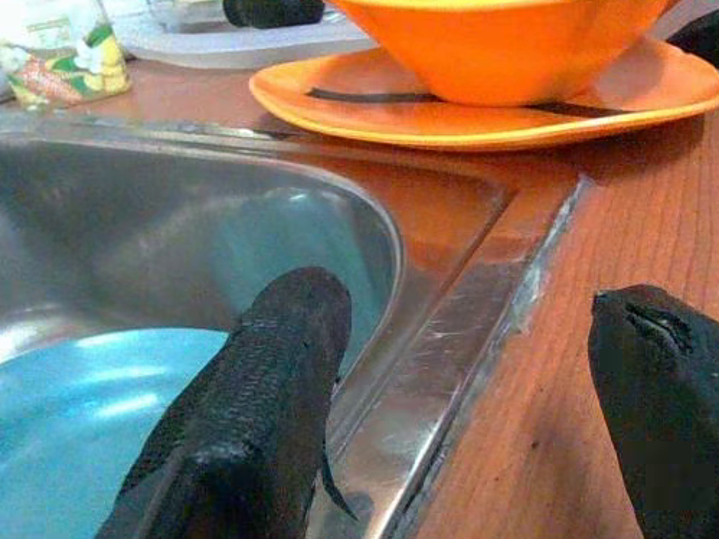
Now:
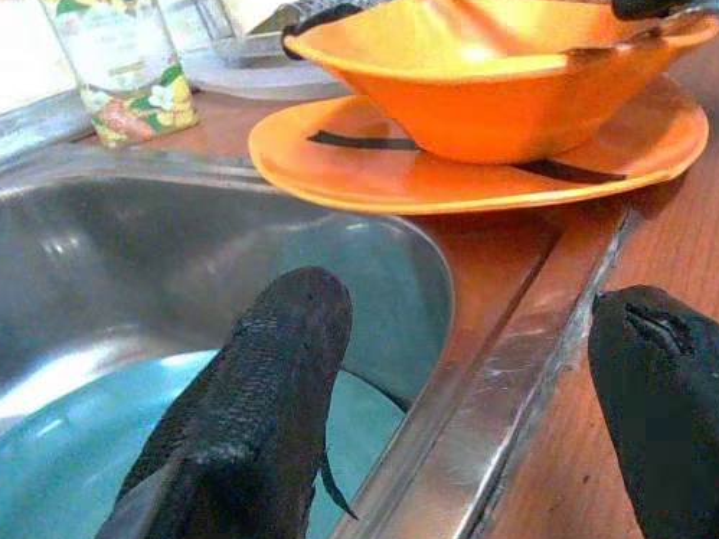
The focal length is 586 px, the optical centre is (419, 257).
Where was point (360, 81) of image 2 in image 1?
moved
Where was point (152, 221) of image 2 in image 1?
[75, 190]
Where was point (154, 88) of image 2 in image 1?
[80, 48]
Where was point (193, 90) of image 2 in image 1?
[127, 56]
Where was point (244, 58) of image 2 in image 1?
[183, 23]
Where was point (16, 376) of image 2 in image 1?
out of view
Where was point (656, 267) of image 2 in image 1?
[608, 232]
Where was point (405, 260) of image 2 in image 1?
[348, 228]
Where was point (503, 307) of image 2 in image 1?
[449, 271]
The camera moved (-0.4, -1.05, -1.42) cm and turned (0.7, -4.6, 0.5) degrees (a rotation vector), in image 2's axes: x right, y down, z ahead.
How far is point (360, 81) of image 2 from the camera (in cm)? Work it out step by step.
Match in image 1: it moved, so can't triangulate
Depth by eye ≈ 23.2 cm
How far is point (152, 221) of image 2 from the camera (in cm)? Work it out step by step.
Match in image 1: (75, 190)
Lens distortion: small
Without the rotation = (75, 190) rotated by (-0.7, 4.6, -0.5) degrees = (135, 203)
Disparity in y = 203 - 221 = -18 px
Pixels from centre = 203 - 257 = -54 px
Depth = (focal length * move down - pixels from centre * move ahead) / disparity = (586 * (-1.05) - (-54) * (-1.42)) / (-18) = (-615.3 - 76.68) / (-18) = -691.98 / (-18) = 38.4 cm
